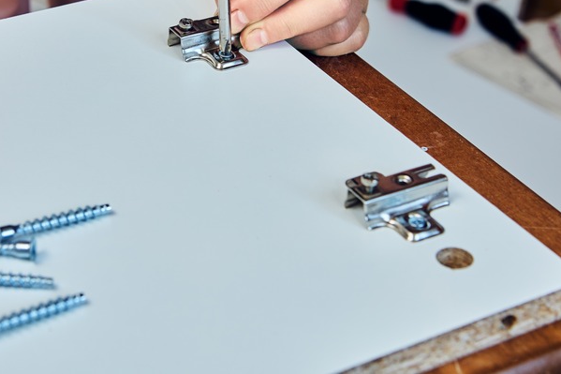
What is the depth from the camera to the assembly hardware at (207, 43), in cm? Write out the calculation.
Edge pixels: (167, 43), (238, 43)
Actual size across the line of sight ≈ 3.5 cm
Size in the image = 238 − 167 = 71 px
Focal length ≈ 1480 px
Distance from the camera = focal length × actual size ÷ size in the image = 1480 × 3.5 ÷ 71 = 73.0 cm
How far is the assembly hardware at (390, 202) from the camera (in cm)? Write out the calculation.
Edge pixels: (344, 202), (450, 202)
Actual size across the line of sight ≈ 4.3 cm
Size in the image = 450 − 344 = 106 px
Distance from the camera = focal length × actual size ÷ size in the image = 1480 × 4.3 ÷ 106 = 60.0 cm
